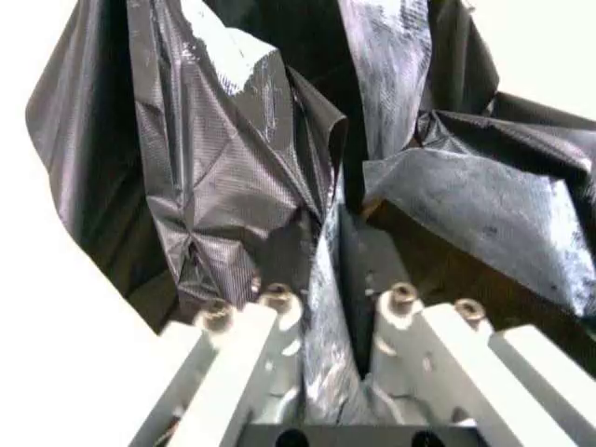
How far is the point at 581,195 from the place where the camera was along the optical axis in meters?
0.14

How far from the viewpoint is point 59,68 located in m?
0.17

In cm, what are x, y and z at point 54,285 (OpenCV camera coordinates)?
(-22.8, 4.3, 28.3)

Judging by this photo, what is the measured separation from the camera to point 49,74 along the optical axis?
171mm

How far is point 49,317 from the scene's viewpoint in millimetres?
295

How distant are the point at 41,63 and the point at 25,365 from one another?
0.23 metres

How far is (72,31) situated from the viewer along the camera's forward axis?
166 mm

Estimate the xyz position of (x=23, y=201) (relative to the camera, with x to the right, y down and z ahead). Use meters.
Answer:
(-0.212, -0.013, 0.233)

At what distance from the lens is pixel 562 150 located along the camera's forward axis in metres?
0.14

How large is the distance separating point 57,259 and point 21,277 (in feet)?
0.09

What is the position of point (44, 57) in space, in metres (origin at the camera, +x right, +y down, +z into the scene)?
(-0.167, -0.083, 0.199)

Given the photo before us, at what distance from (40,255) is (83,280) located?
4.2cm

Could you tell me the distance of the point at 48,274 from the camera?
0.901 ft

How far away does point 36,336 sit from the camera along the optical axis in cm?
29.7

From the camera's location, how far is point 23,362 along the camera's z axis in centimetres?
30.0
